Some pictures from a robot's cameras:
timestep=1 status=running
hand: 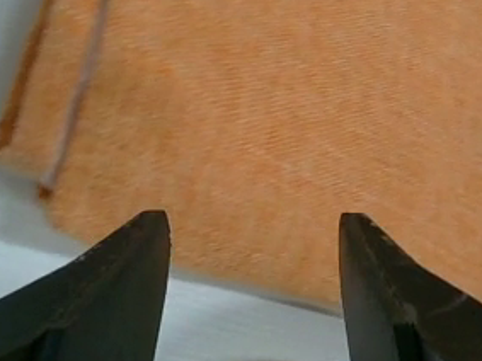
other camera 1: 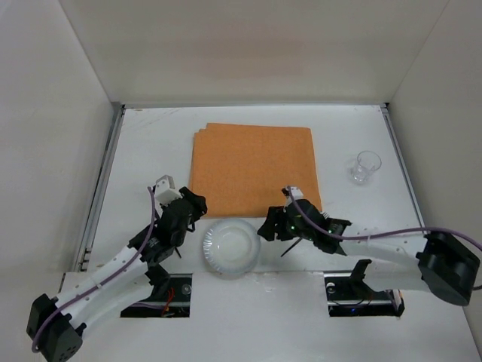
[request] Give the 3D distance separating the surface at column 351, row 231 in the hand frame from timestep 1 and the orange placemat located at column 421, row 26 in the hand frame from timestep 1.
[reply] 20.7 cm.
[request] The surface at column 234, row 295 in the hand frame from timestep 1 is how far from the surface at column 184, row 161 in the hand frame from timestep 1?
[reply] 6.3 cm.
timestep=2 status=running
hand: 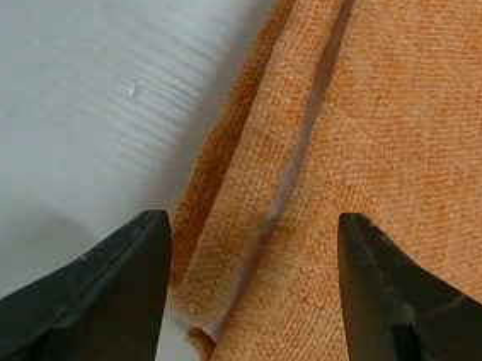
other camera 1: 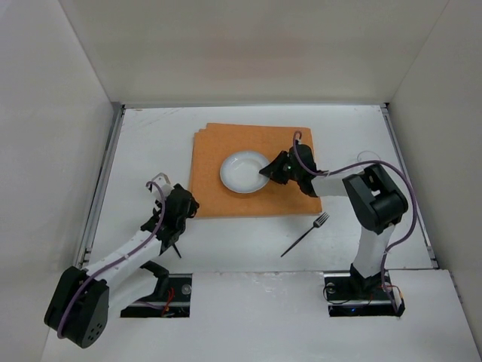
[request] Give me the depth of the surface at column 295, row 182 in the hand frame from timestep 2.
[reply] 17.3 cm.
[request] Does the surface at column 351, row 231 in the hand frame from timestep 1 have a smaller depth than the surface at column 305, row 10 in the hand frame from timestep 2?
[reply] Yep.
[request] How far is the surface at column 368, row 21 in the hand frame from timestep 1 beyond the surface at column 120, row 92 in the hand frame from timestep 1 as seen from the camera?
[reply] 7.5 cm.
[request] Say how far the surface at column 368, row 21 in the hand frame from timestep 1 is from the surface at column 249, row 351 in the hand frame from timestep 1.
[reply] 15.2 cm.
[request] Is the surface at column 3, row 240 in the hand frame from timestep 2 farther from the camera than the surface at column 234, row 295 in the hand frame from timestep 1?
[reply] Nope.
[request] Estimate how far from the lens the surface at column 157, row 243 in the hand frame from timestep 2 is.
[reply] 13.7 cm.
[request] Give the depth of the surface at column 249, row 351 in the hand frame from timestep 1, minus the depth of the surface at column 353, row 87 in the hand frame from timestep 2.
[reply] 8.3 cm.
